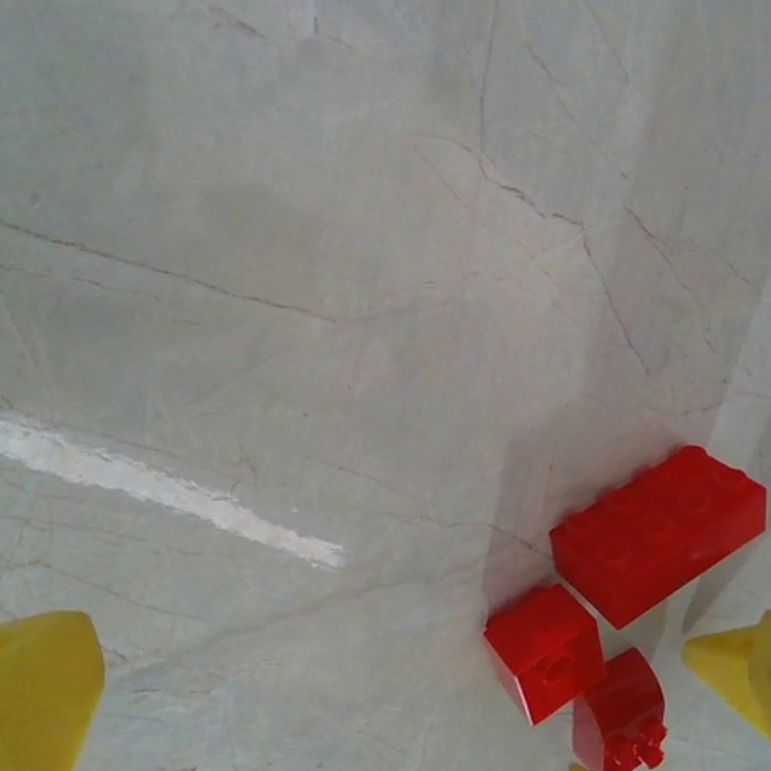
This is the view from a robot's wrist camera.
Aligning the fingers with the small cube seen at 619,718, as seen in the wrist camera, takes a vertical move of 13.6 centimetres down.
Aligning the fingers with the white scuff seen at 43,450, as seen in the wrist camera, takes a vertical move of 0.4 centimetres up.
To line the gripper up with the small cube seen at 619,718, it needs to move 7.2 centimetres to the right.
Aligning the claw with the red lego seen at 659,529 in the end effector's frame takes 7.4 centimetres to the right and 5.4 centimetres down.
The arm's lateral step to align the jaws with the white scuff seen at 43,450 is 7.8 centimetres to the left.
